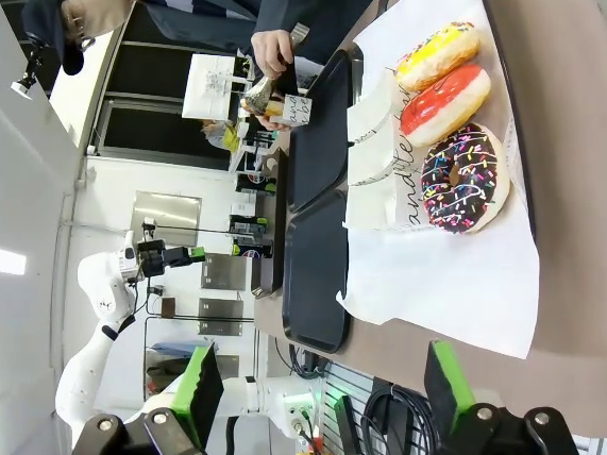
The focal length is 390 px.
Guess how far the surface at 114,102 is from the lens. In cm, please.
321.1
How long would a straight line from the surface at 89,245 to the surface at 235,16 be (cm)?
262.8
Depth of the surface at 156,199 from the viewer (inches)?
118.5
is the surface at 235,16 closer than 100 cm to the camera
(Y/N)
Y
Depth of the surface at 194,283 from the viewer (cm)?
298.1
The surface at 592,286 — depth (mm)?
214
